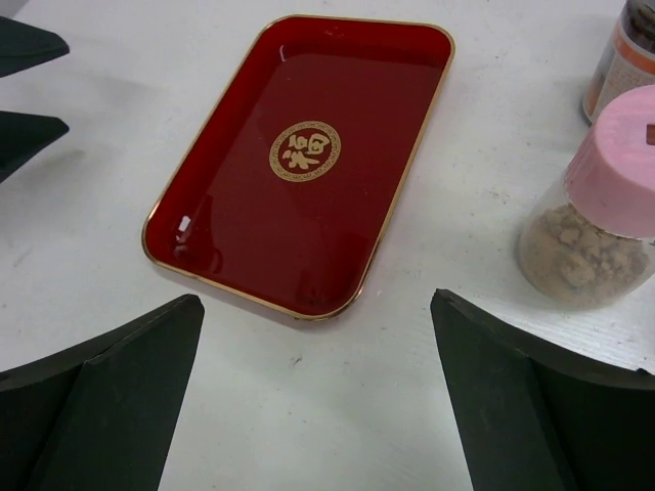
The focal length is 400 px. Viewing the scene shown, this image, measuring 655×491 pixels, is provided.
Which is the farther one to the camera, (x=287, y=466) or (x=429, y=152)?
(x=429, y=152)

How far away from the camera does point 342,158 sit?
294mm

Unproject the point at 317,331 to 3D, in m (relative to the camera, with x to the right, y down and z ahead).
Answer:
(-0.007, 0.051, 0.246)

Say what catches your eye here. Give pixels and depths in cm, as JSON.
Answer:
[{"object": "table", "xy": [359, 419], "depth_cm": 22.0}]

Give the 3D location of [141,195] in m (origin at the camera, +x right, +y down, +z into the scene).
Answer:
(-0.153, -0.044, 0.328)

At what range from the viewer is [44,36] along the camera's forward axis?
25.7 cm

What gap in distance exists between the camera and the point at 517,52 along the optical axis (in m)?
0.297

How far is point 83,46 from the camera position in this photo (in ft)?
1.443

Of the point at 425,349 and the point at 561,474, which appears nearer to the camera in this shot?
the point at 561,474

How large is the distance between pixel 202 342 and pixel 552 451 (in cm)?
22.9

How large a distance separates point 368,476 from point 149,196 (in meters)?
0.259

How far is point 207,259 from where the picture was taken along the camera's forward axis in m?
0.287

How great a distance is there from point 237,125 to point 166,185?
0.255 ft

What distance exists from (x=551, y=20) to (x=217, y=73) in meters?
0.279

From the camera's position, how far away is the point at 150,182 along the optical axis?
1.087 feet

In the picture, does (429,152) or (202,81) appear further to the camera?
(202,81)

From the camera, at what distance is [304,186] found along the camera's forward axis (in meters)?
0.291

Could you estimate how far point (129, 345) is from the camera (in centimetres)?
9.5
